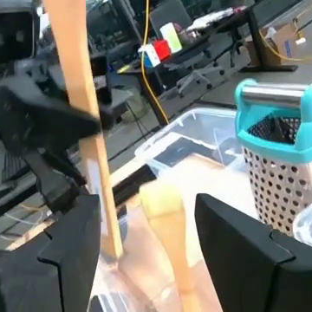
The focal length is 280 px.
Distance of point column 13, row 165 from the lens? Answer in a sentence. The camera is 1184 mm from point column 13, row 165.
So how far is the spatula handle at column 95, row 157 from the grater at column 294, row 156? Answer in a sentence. They're about 217 mm apart.
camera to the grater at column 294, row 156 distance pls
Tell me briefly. About 310 mm.
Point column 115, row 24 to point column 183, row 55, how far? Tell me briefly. Somewhere around 1428 mm.
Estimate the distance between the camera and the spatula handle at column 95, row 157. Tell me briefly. Close to 203 mm.
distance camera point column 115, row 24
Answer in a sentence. I'd estimate 3498 mm.
